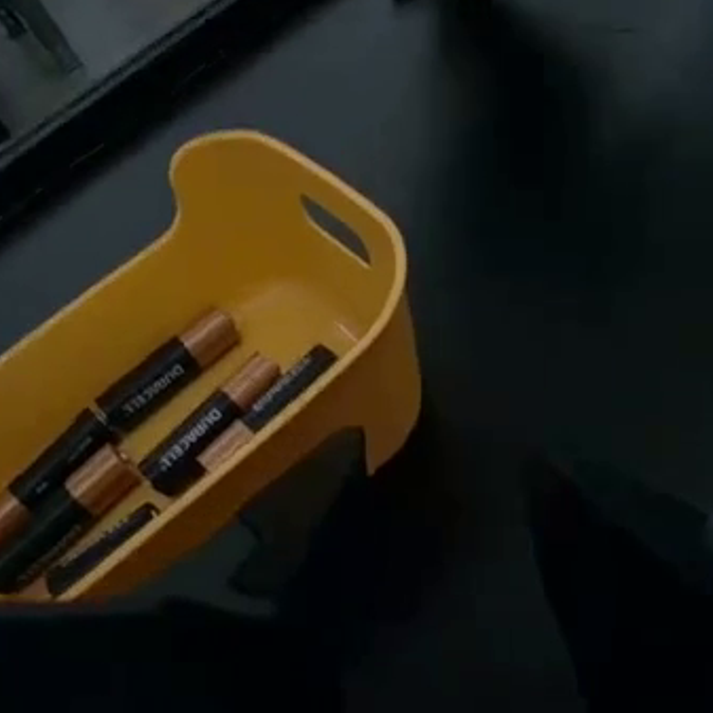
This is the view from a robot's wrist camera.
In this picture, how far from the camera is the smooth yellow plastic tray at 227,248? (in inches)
8.9 inches

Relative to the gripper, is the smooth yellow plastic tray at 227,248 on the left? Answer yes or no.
yes

